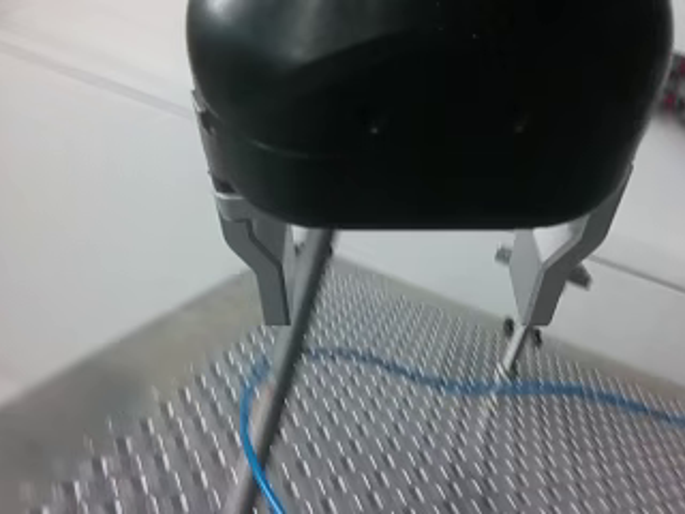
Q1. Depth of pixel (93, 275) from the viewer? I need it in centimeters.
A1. Roughly 137.2cm

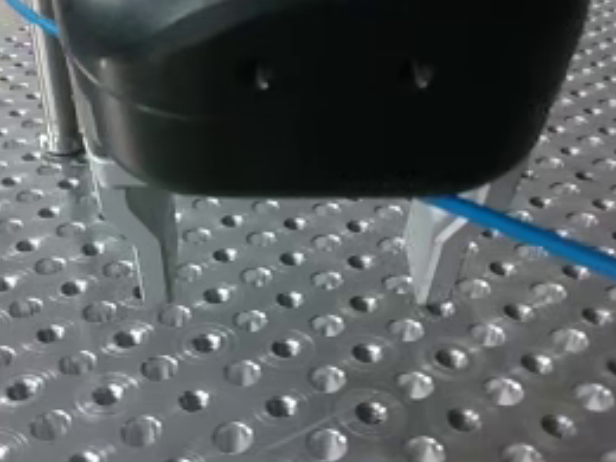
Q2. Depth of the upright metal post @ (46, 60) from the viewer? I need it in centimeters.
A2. Roughly 24.7cm

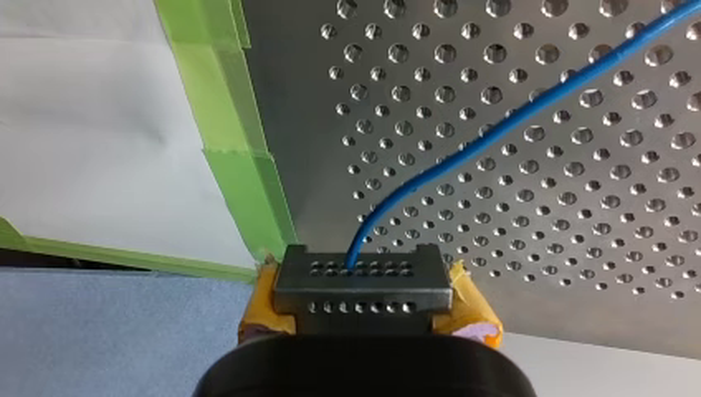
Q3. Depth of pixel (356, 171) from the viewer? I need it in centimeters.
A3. Roughly 28.1cm

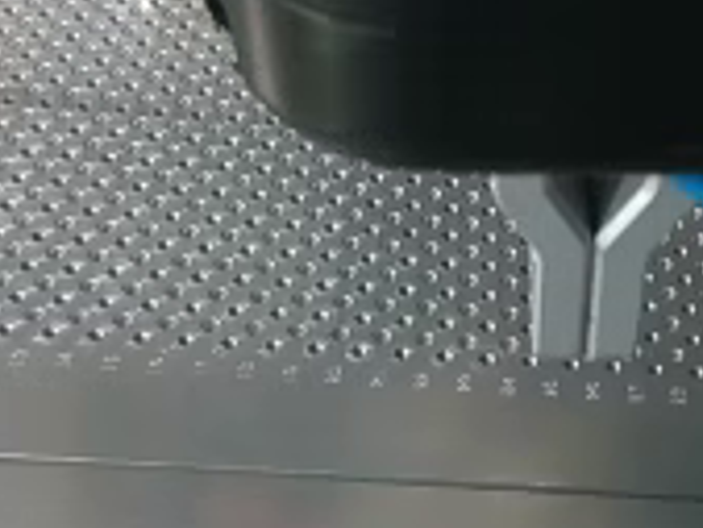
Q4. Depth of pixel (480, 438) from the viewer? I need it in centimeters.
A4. Roughly 55.7cm

